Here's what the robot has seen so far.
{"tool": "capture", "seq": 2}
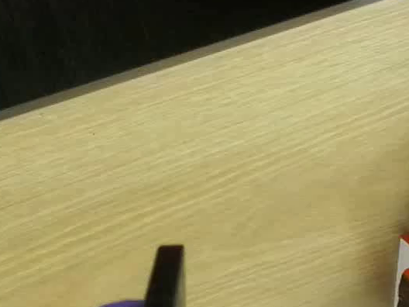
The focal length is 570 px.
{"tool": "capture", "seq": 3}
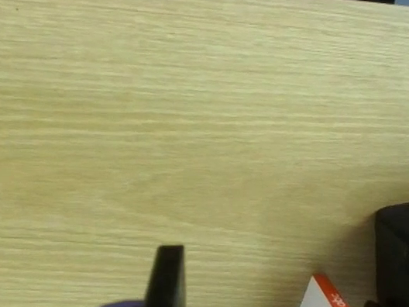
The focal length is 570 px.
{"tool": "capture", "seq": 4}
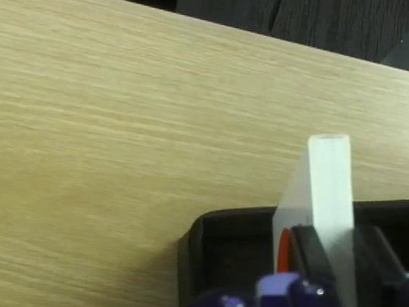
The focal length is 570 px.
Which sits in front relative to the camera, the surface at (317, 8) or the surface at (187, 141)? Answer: surface at (187, 141)
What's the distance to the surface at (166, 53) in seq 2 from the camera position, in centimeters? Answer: 123.7
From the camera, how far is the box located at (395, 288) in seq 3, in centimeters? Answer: 39.1
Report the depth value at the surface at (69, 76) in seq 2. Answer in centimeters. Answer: 120.6
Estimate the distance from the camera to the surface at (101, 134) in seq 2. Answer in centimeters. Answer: 39.7
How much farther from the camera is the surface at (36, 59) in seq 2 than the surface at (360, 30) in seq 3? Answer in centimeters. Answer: 79.0
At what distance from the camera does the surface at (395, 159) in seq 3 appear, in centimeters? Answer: 41.7
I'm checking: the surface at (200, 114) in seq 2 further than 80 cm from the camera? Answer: no
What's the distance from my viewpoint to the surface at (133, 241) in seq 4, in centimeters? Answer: 34.3
